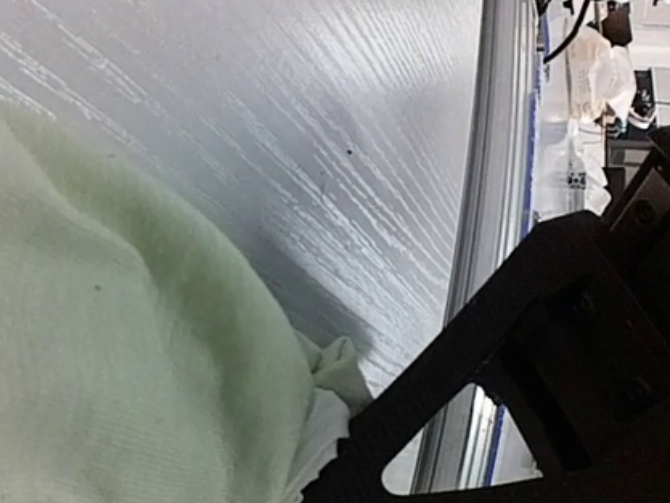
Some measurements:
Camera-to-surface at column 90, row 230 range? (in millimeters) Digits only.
58
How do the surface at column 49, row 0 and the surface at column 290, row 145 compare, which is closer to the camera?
surface at column 49, row 0
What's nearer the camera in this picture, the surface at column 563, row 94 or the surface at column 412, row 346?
surface at column 412, row 346
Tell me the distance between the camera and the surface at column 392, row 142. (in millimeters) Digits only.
148
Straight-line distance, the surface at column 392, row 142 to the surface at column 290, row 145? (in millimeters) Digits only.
53
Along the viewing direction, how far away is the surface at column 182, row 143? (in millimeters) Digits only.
75
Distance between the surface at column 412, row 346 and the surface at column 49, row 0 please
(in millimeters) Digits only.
146
